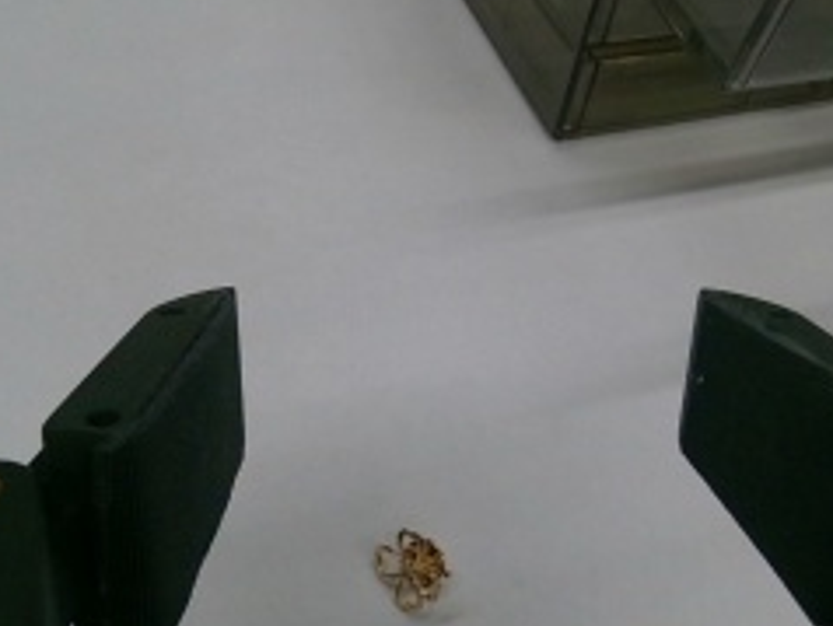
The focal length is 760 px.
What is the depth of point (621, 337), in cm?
22.6
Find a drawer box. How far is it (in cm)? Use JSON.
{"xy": [799, 1], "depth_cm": 16.9}
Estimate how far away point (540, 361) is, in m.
0.22
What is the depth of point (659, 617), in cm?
18.1
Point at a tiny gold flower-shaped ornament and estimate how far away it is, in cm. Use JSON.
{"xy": [411, 568], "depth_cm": 17.7}
